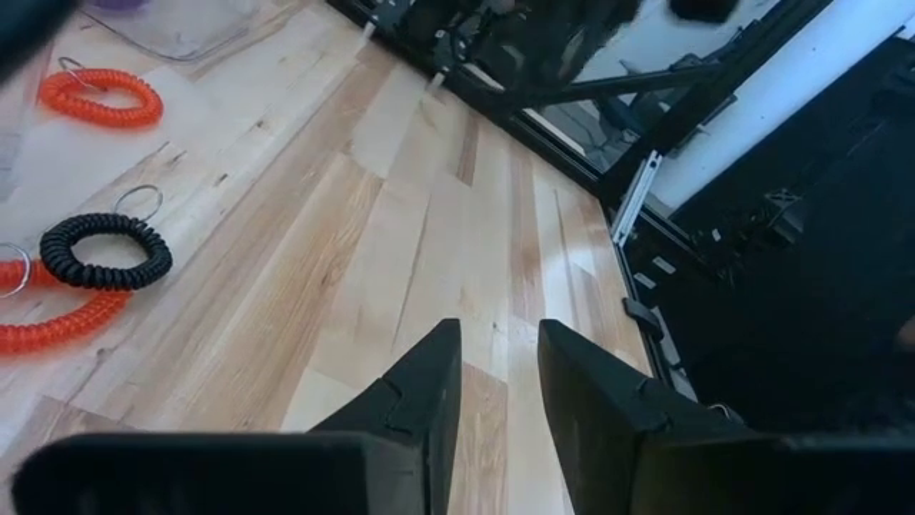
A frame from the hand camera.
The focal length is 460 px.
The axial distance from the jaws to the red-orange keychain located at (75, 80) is 7.2 in.
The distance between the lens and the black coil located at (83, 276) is 7.3 in.
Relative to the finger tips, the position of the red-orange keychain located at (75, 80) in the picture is higher.
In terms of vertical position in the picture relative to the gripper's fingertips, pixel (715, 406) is further down.
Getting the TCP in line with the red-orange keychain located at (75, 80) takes 9.1 in to the left and 2.5 in up.
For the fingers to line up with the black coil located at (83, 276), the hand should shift 6.4 in to the left.
